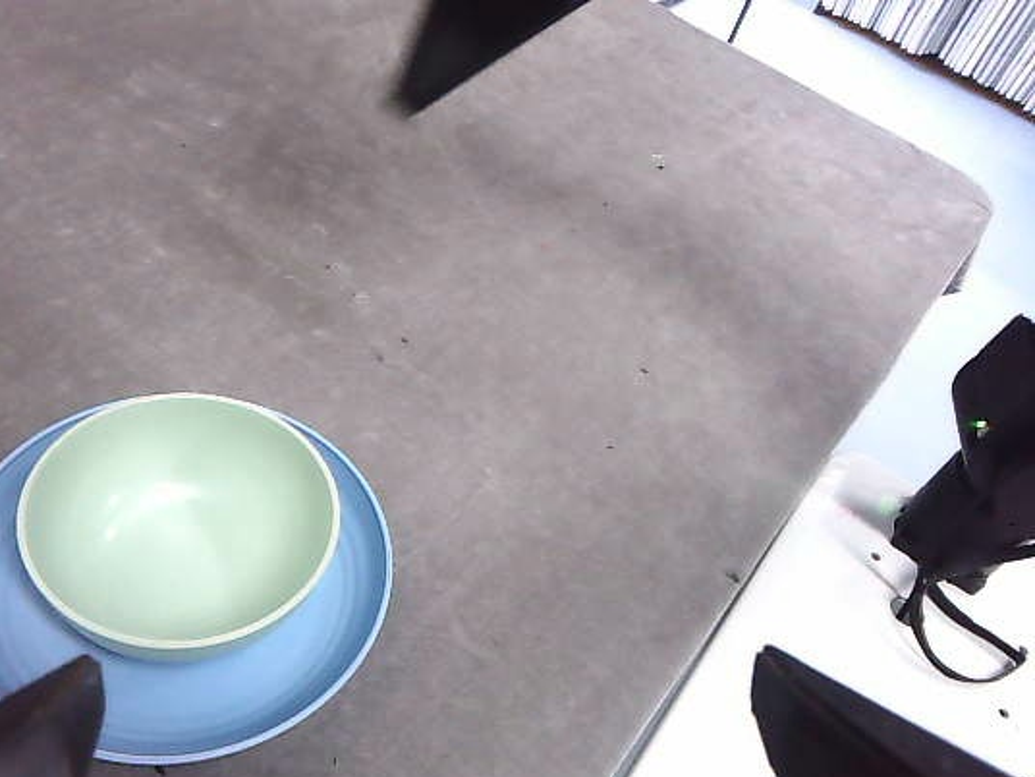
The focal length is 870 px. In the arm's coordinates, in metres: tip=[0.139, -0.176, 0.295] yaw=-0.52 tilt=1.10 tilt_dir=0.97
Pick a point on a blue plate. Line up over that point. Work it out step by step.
Blue plate: at (174, 714)
Where the gripper would land: below the image
Offset right in the image ≈ -0.075 m
Offset up in the image ≈ 0.116 m
Image right, in the arm's axes = (cos(yaw), sin(yaw)) = (cos(-0.52), sin(-0.52)) = (0.868, -0.497)
Image up, in the arm's axes = (-sin(yaw), cos(yaw)) = (0.497, 0.868)
Move = offset right * image right + offset up * image up = -0.075 * (0.868, -0.497) + 0.116 * (0.497, 0.868) = (-0.007, 0.138) m
Goal = tip + move = (0.139, -0.176) + (-0.007, 0.138) = (0.132, -0.038) m
Distance to move = sqrt((-0.007)^2 + 0.138^2) = 0.138 m
Already lined up (within 0.02 m)? 0.138 >= 0.02, so no
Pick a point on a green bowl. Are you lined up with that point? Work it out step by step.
Green bowl: at (178, 517)
Where the gripper would land: below the image
Offset right in the image ≈ -0.093 m
Offset up in the image ≈ 0.222 m
Image right, in the arm's axes = (cos(yaw), sin(yaw)) = (cos(-0.52), sin(-0.52)) = (0.868, -0.497)
Image up, in the arm's axes = (-sin(yaw), cos(yaw)) = (0.497, 0.868)
Move = offset right * image right + offset up * image up = -0.093 * (0.868, -0.497) + 0.222 * (0.497, 0.868) = (0.030, 0.239) m
Goal = tip + move = (0.139, -0.176) + (0.030, 0.239) = (0.169, 0.063) m
Distance to move = sqrt(0.030^2 + 0.239^2) = 0.241 m
Lined up (within 0.02 m)? 0.241 >= 0.02, so no
